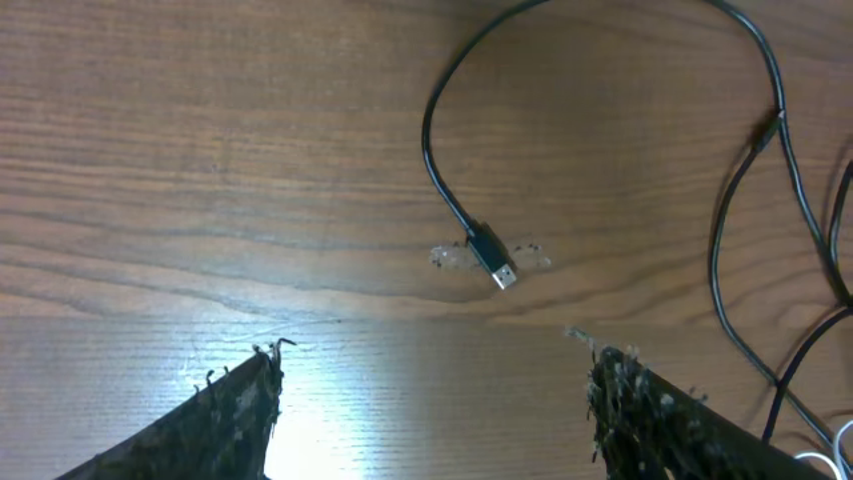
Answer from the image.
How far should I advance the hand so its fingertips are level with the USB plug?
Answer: 18.0 cm.
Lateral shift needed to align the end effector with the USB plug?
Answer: 3.9 cm to the right.
